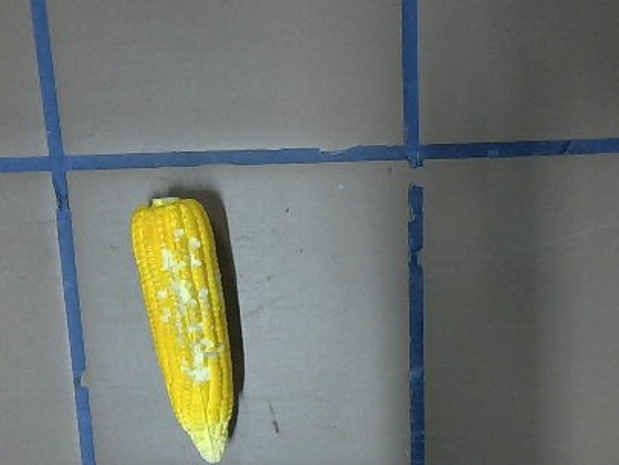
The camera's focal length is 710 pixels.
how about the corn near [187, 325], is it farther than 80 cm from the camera No
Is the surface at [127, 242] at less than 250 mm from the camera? No
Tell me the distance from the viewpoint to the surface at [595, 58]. About 45 cm
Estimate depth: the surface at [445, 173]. About 47 cm
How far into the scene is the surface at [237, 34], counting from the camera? About 47 cm
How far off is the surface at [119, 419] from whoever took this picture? About 52 cm
